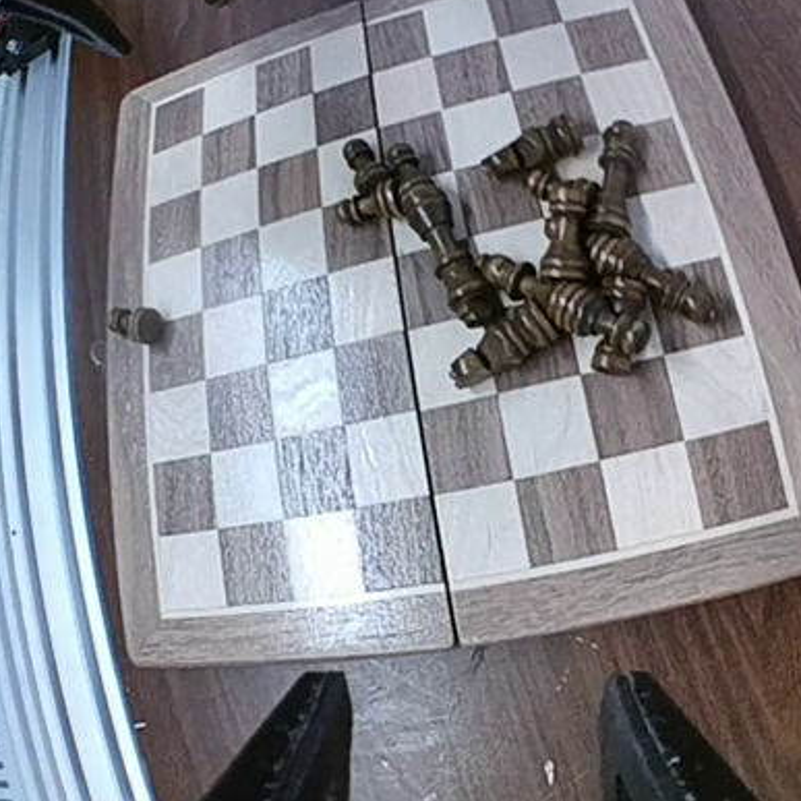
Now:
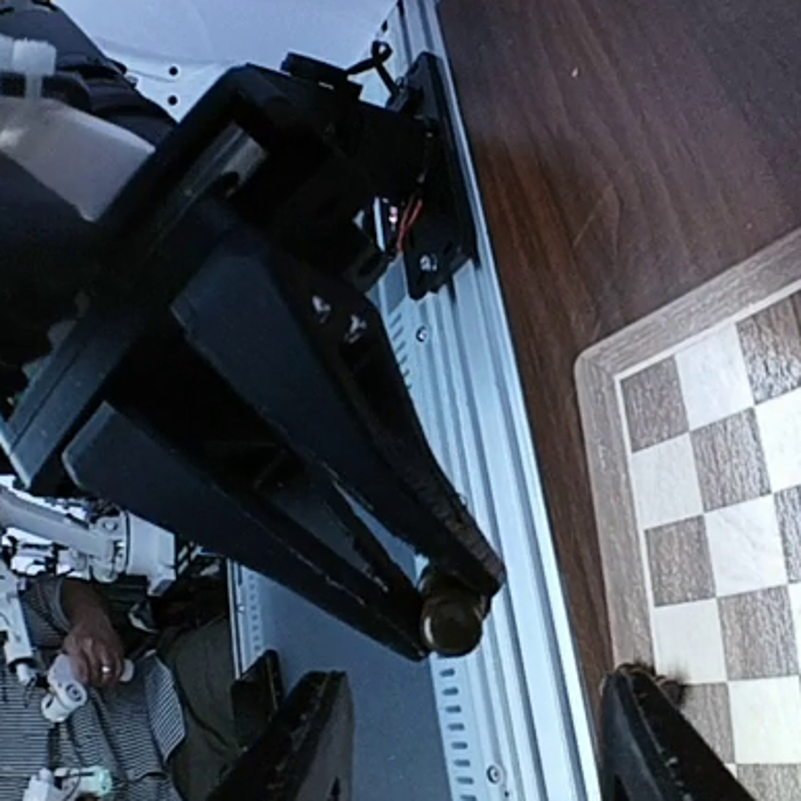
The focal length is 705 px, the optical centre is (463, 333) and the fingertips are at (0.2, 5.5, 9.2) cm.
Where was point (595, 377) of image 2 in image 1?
[136, 107]
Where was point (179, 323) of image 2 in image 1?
out of view
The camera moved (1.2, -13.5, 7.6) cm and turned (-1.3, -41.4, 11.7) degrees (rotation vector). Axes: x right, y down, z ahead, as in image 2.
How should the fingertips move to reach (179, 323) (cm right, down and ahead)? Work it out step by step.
Same point in image 1: out of view, so can't triangulate
Depth by eye: about 12.1 cm
Right of the camera: about -5.2 cm
Down from the camera: about -0.2 cm
Offset = (right, down, depth) - fingertips = (-5.2, -0.2, 12.1) - (0.2, 5.5, 9.2) = (-5.4, -5.7, 2.9) cm
Between the fingers? no
